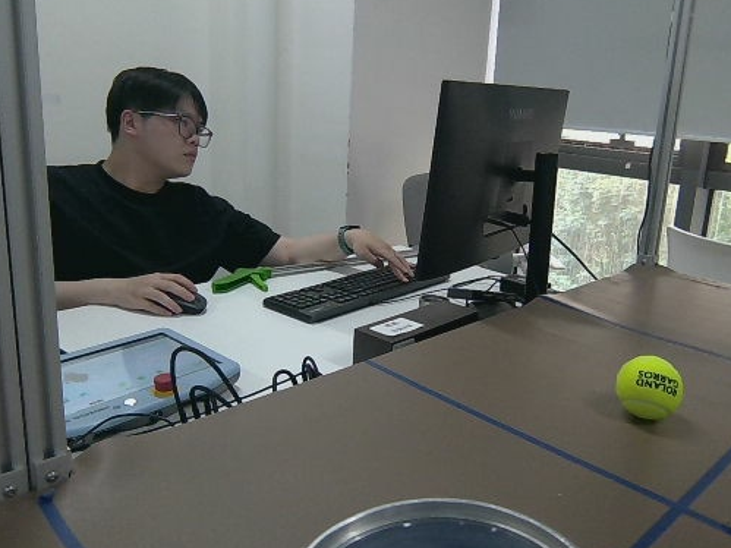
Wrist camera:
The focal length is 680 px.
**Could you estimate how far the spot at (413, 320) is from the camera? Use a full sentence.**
The range from the camera to the spot at (413, 320) is 1.11 meters.

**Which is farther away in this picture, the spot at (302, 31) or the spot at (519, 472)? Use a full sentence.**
Between the spot at (302, 31) and the spot at (519, 472), the greater distance from the camera belongs to the spot at (302, 31).

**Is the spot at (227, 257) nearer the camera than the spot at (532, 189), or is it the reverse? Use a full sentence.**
Of the spot at (227, 257) and the spot at (532, 189), the lower depth value goes to the spot at (532, 189).

